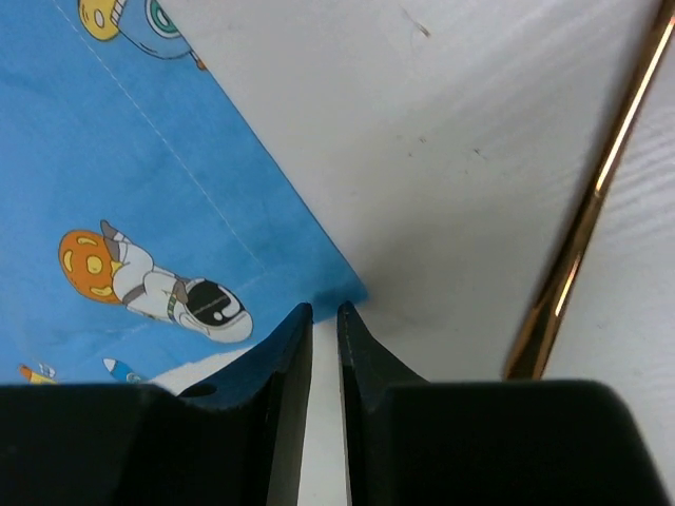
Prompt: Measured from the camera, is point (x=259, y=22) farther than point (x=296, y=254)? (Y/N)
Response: N

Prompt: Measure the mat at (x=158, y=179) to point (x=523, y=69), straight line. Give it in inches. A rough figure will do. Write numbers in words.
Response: Five inches

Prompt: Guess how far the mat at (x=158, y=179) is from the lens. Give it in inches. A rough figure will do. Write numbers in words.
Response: Six inches

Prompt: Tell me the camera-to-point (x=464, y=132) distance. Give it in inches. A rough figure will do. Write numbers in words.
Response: Four inches

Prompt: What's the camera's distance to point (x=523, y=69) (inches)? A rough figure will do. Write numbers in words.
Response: Four inches

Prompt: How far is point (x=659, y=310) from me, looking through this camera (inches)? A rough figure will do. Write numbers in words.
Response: Five inches

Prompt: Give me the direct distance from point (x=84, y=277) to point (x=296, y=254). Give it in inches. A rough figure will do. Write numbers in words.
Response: Four inches

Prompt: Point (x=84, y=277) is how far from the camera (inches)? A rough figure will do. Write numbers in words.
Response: Eight inches

